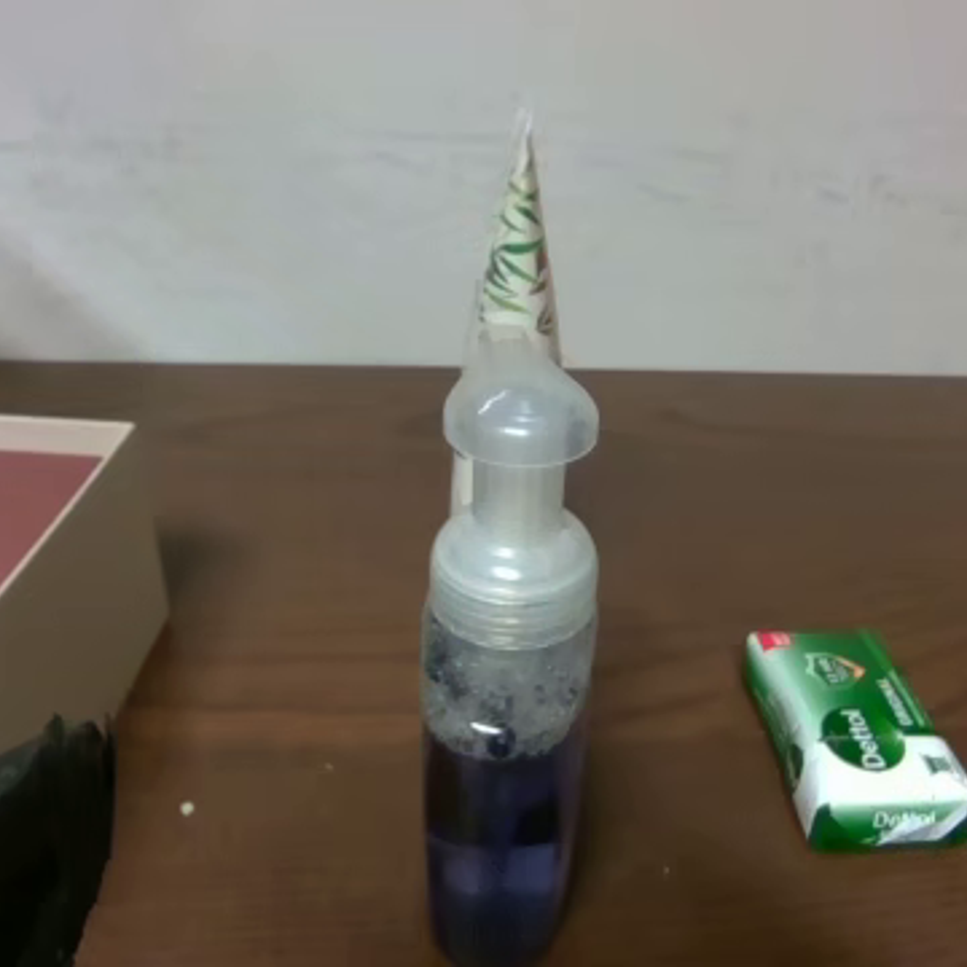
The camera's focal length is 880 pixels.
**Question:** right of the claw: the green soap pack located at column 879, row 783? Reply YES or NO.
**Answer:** YES

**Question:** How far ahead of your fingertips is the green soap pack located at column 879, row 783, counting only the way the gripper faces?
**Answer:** 0.144m

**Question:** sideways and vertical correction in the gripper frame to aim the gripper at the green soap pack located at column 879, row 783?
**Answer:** right: 0.109m, then down: 0.135m

